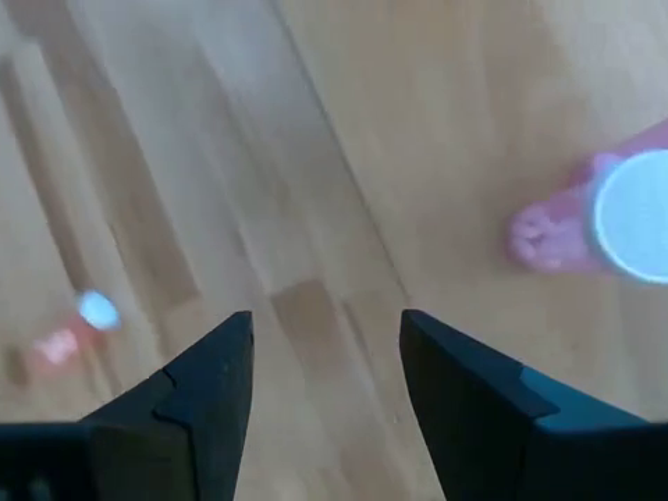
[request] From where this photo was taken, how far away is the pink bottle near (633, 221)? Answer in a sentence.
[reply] The pink bottle near (633, 221) has a depth from the camera of 0.089m.
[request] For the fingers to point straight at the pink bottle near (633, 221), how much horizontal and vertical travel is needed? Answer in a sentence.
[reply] The sideways and vertical offset from the gripper's axis to the pink bottle near (633, 221) is 0.057m to the right and 0.030m up.
